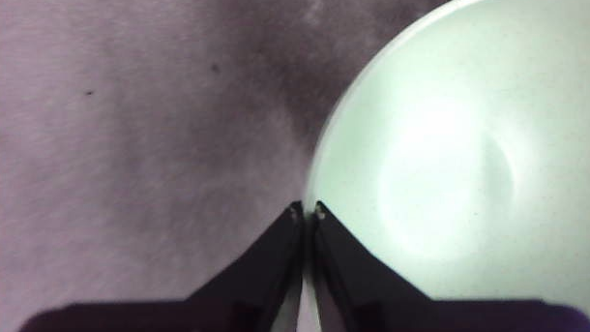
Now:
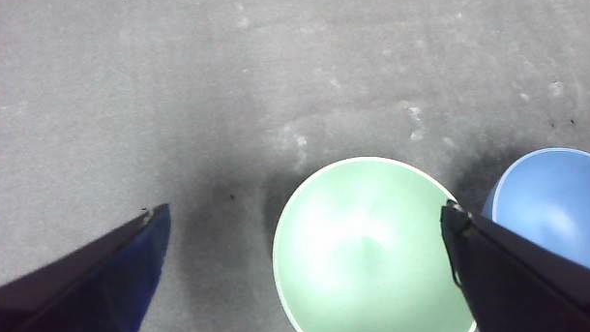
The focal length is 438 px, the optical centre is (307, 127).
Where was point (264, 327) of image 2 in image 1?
hidden
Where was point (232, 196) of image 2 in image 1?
[215, 68]
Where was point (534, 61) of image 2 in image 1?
out of view
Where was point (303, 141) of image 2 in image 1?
out of view
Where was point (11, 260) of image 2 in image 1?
out of view
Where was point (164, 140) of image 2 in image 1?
out of view
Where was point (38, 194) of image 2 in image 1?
out of view
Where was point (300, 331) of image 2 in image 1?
hidden
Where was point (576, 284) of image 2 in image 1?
on the gripper
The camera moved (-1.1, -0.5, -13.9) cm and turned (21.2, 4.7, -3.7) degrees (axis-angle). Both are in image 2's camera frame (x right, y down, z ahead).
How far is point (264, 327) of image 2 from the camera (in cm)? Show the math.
Same point in image 1: hidden, so can't triangulate
Depth ≈ 34.7 cm
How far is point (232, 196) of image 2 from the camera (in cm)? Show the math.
Same point in image 1: (215, 68)
Lens distortion: small
With the camera's turn undone = (215, 68) rotated by (-21.2, -4.7, 3.7) degrees = (173, 225)
Shift in x = 173 − 232 = -59 px
Pixels from centre = 173 − 307 = -134 px
Depth = (focal length × move right − pixels from centre × move ahead) / shift = (438 × (-1.1) − (-134) × (-13.9)) / (-59) = (-481.8 − 1862.6) / (-59) = -2344.4 / (-59) = 39.7 cm
